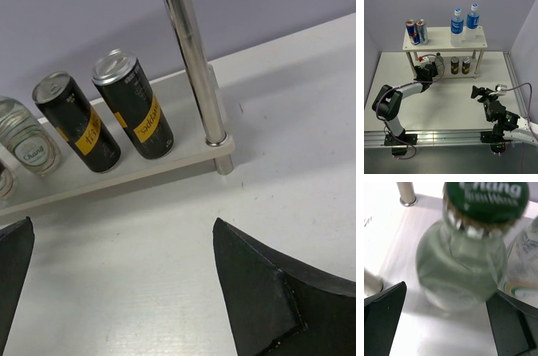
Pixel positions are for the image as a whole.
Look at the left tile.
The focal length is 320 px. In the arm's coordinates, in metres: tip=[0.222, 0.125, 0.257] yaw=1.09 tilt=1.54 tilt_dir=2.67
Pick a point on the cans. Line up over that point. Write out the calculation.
Cans: pixel (134, 108)
Spot straight below the gripper: (224, 342)
Offset right in the picture ≈ -0.036 m
Offset up in the picture ≈ 0.223 m
Picture right, in the arm's axes = (cos(yaw), sin(yaw)) = (cos(1.09), sin(1.09)) = (0.462, 0.887)
Picture up, in the arm's axes = (-sin(yaw), cos(yaw)) = (-0.887, 0.462)
Move = offset right × picture right + offset up × picture up = -0.036 × (0.462, 0.887) + 0.223 × (-0.887, 0.462) = (-0.214, 0.071) m
New position = tip + move = (0.222, 0.125) + (-0.214, 0.071) = (0.008, 0.196) m
Length of the move = √((-0.214)² + 0.071²) = 0.225 m
Lined up before moving (within 0.02 m)? 0.225 ≥ 0.02, so no
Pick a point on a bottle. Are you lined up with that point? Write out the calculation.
Bottle: pixel (18, 136)
Spot straight below the gripper: (224, 342)
Offset right in the picture ≈ -0.221 m
Offset up in the picture ≈ 0.260 m
Picture right, in the arm's axes = (cos(yaw), sin(yaw)) = (cos(1.09), sin(1.09)) = (0.462, 0.887)
Picture up, in the arm's axes = (-sin(yaw), cos(yaw)) = (-0.887, 0.462)
Move = offset right × picture right + offset up × picture up = -0.221 × (0.462, 0.887) + 0.260 × (-0.887, 0.462) = (-0.333, -0.076) m
New position = tip + move = (0.222, 0.125) + (-0.333, -0.076) = (-0.111, 0.049) m
Length of the move = √((-0.333)² + (-0.076)²) = 0.342 m
Lined up (within 0.02 m)? 0.342 ≥ 0.02, so no
